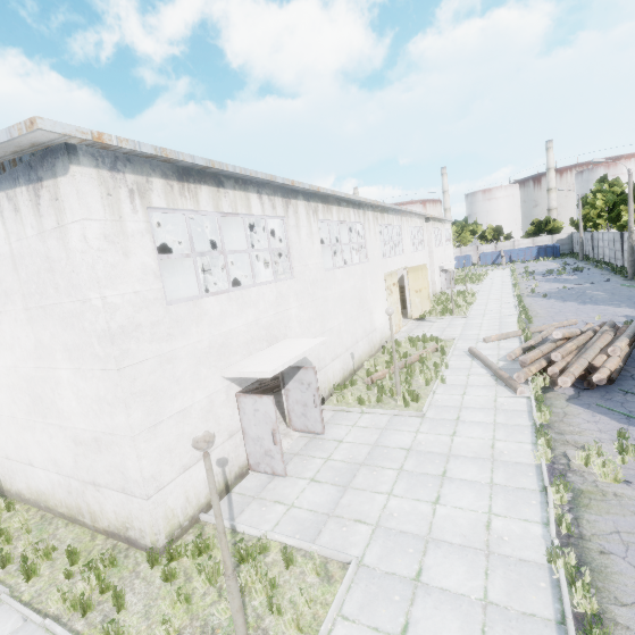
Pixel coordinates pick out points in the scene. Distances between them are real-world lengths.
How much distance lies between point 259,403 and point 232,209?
523cm

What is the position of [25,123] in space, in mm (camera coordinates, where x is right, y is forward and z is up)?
(-4488, 5380, 2980)

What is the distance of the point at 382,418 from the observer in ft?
39.6

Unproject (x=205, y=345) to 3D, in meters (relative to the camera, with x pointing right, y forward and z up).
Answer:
(-2.71, 8.60, -0.68)

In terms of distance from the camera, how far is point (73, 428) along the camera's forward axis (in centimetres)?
773

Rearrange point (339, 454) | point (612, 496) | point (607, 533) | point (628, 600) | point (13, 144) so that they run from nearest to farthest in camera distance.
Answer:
point (628, 600) → point (13, 144) → point (607, 533) → point (612, 496) → point (339, 454)

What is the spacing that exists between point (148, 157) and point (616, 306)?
27.0 m

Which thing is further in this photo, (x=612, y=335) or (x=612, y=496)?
(x=612, y=335)

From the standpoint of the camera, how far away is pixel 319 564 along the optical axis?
21.7 feet

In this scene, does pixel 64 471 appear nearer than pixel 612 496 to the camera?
No

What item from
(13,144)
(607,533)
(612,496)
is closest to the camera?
(13,144)

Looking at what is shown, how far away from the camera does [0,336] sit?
8.42 metres

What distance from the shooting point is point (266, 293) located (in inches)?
432

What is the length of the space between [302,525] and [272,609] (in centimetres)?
196

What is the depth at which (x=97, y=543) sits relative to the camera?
781 cm

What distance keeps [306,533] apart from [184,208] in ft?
24.7

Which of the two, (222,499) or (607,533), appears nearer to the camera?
(607,533)

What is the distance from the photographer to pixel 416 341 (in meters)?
20.8

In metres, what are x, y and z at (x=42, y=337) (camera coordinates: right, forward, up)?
(-5.92, 7.55, -0.44)

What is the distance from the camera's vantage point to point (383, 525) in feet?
24.2

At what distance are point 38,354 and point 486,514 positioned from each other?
32.9 feet

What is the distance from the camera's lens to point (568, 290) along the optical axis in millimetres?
30830

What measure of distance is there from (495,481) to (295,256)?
868 cm
